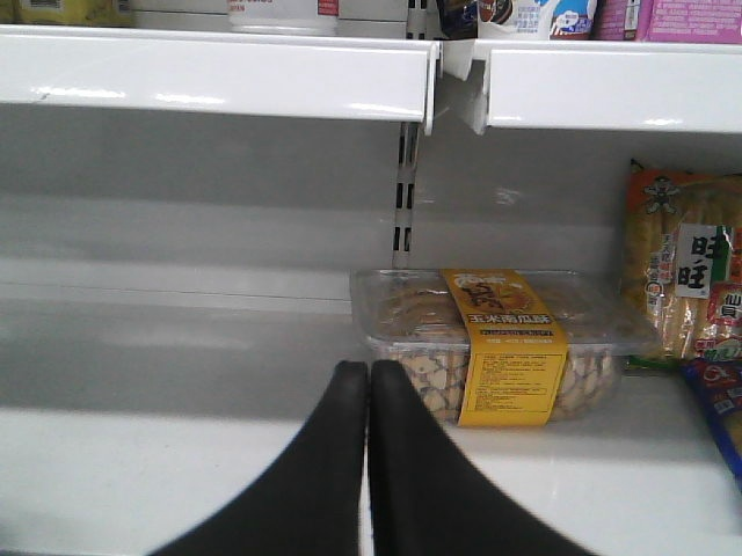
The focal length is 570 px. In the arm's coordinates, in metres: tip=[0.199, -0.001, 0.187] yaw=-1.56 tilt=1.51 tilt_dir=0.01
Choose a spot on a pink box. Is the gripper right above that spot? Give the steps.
Pink box: pixel (624, 20)
Going straight down, the gripper lands: below the picture
Offset right in the picture ≈ 0.136 m
Offset up in the picture ≈ 0.236 m
Picture right, in the arm's axes = (cos(yaw), sin(yaw)) = (cos(-1.56), sin(-1.56)) = (0.011, -1.000)
Picture up, in the arm's axes = (-sin(yaw), cos(yaw)) = (1.000, 0.011)
Move = offset right × picture right + offset up × picture up = 0.136 × (0.011, -1.000) + 0.236 × (1.000, 0.011) = (0.237, -0.133) m
Target = tip + move = (0.199, -0.001) + (0.237, -0.133) = (0.436, -0.134) m
Length of the move = √(0.237² + (-0.133)²) = 0.272 m
Lined up (within 0.02 m)? 0.272 ≥ 0.02, so no
